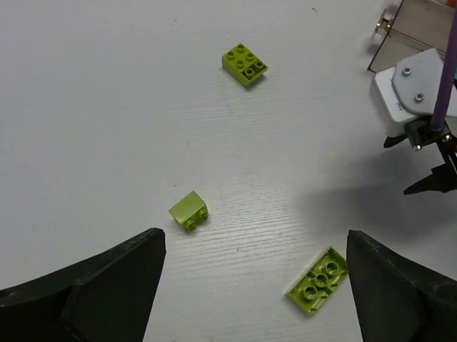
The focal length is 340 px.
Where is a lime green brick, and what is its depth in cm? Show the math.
Pixel: (241, 62)
Edge pixels: (229, 51), (257, 79)
Span in pixels = sqrt((257 - 229)^2 + (79 - 51)^2) = 40 px
Real span ≈ 4.8 cm
Depth = focal length * real span / span in pixels = 340 * 4.8 / 40 = 40.8 cm
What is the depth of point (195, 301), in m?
0.328
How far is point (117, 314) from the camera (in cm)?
10.4
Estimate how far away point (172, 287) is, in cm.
33.0
